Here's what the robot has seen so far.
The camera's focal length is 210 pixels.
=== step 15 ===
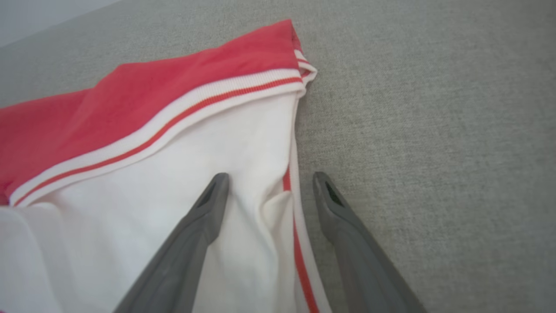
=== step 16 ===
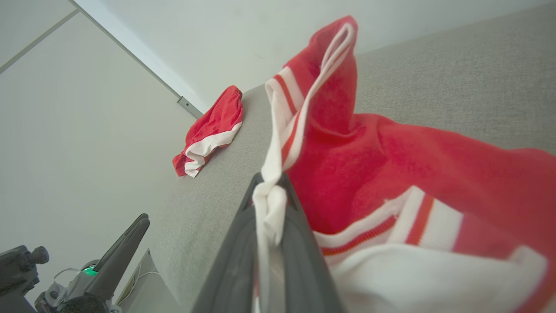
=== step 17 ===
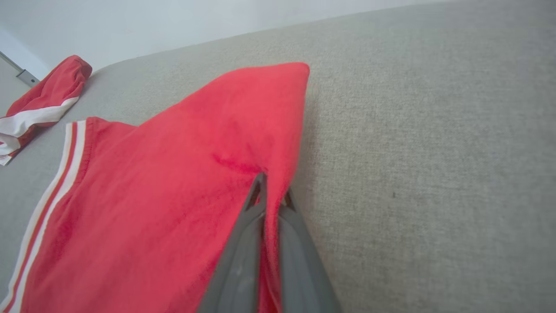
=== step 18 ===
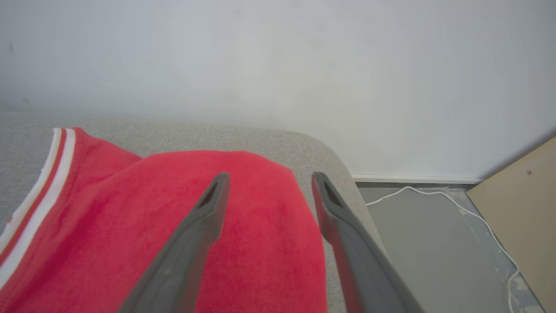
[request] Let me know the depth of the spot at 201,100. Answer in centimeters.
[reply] approximately 37.8 centimetres
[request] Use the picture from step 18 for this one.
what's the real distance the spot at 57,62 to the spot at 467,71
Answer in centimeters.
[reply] approximately 72.3 centimetres
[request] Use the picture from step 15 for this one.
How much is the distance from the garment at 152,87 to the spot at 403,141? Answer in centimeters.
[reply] approximately 13.0 centimetres
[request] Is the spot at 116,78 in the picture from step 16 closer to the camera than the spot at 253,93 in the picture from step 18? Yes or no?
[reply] no
